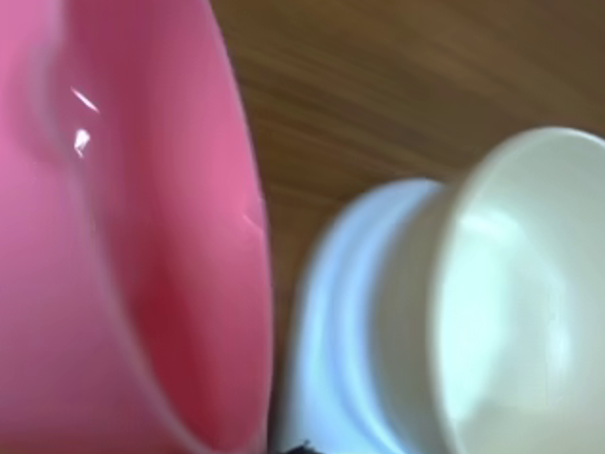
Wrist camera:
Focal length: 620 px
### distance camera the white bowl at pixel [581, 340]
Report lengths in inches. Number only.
13

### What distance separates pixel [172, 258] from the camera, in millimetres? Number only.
113

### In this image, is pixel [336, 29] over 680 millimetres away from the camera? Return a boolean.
false

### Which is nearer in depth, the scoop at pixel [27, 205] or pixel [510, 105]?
scoop at pixel [27, 205]

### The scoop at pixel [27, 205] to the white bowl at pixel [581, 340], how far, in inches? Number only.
12

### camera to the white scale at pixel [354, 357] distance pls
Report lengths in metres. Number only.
0.27

